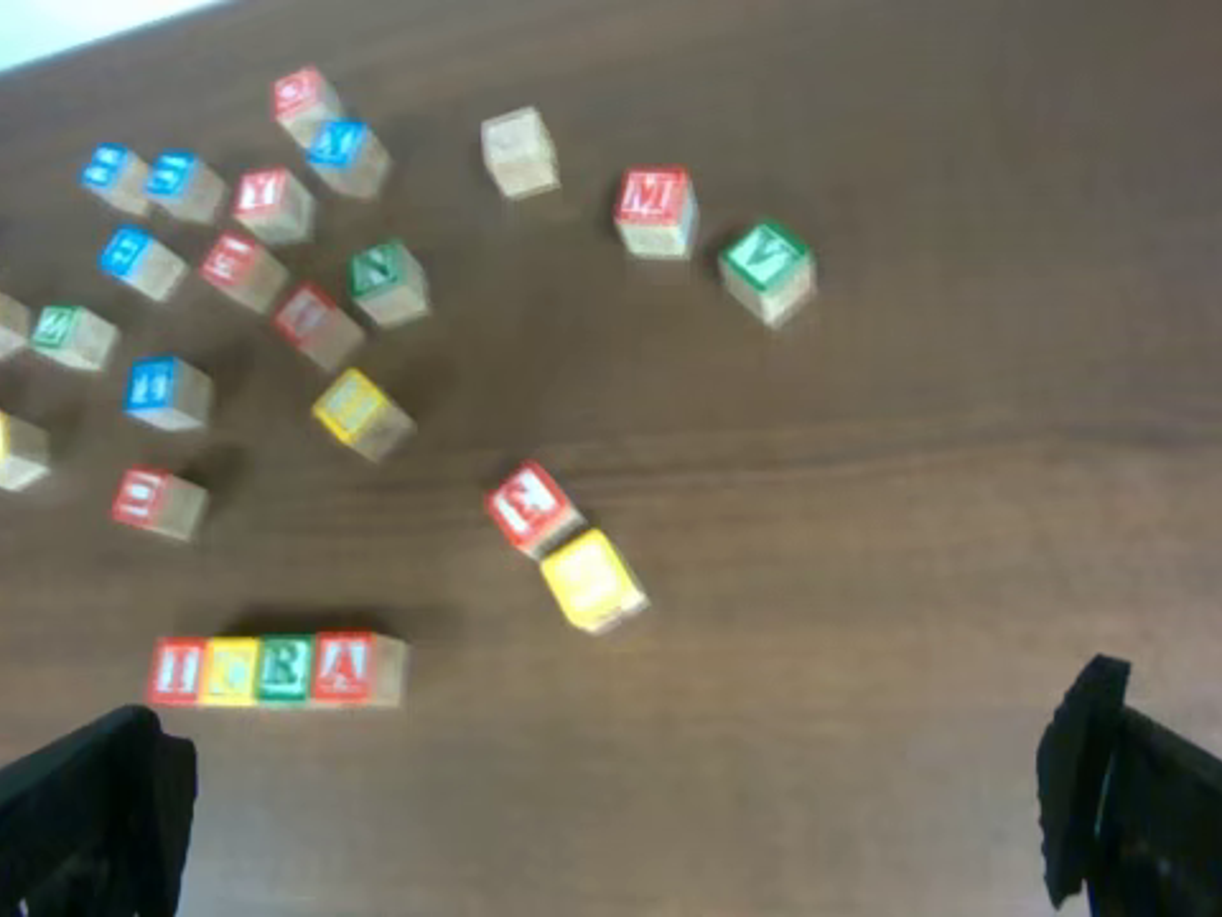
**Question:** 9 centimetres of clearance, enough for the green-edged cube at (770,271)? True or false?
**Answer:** True.

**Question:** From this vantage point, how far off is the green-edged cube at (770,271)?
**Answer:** 37.6 centimetres.

